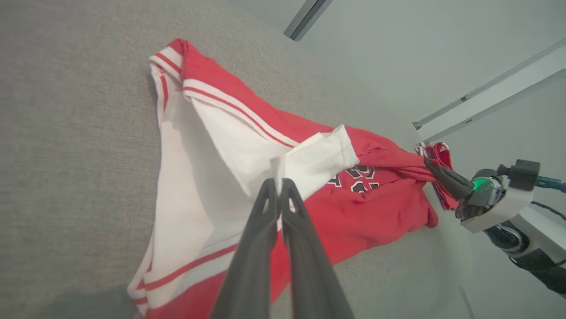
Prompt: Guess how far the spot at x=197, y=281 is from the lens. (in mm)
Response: 124 millimeters

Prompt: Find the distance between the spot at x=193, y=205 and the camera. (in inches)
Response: 5.7 inches

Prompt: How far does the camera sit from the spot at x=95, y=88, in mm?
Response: 138 millimeters

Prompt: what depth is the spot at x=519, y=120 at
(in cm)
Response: 91.0 centimeters

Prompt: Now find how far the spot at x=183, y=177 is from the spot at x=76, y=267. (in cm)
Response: 7.2 centimeters

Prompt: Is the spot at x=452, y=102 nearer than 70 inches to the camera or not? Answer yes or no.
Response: yes

